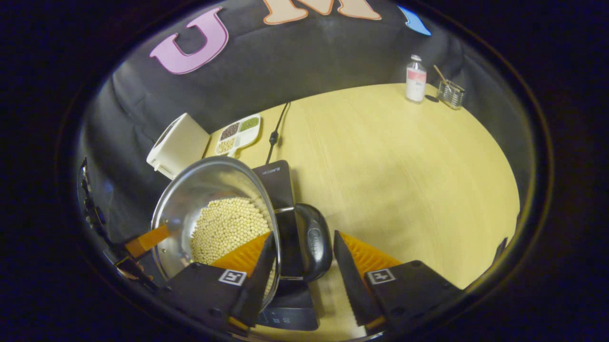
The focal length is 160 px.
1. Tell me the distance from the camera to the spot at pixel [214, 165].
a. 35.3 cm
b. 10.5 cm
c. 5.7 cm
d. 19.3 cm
d
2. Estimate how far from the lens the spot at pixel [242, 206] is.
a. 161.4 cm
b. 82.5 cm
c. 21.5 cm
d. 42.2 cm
c
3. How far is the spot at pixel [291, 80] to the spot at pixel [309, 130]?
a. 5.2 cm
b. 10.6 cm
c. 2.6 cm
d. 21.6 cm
d
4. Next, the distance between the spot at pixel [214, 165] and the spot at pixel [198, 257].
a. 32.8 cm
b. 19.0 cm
b
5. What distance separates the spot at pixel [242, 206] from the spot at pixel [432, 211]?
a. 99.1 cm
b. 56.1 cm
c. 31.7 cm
c
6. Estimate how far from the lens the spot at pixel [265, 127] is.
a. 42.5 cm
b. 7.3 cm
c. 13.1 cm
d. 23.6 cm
a
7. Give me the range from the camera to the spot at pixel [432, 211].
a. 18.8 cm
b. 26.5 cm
a
